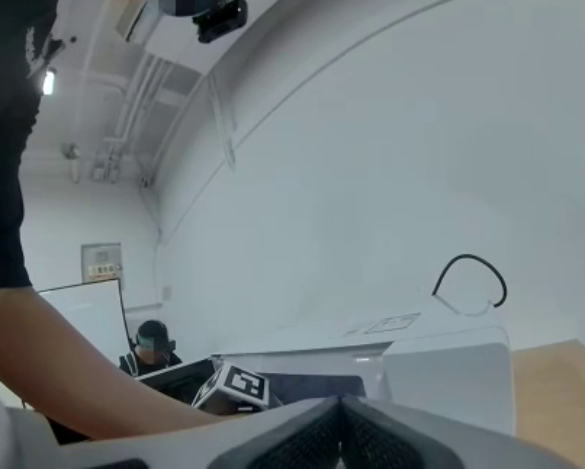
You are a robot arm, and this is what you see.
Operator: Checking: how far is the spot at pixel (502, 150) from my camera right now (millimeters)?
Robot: 452 millimetres
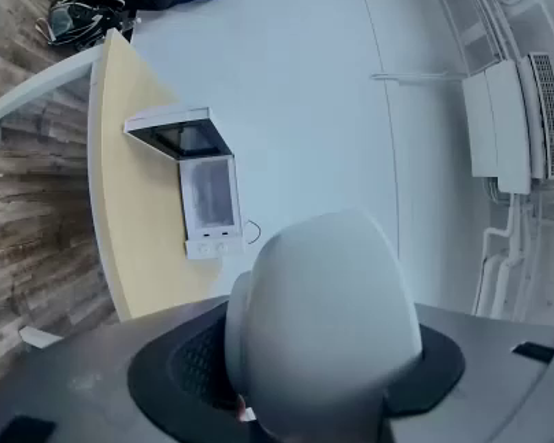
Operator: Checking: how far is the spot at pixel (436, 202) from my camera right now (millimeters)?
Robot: 1429 millimetres
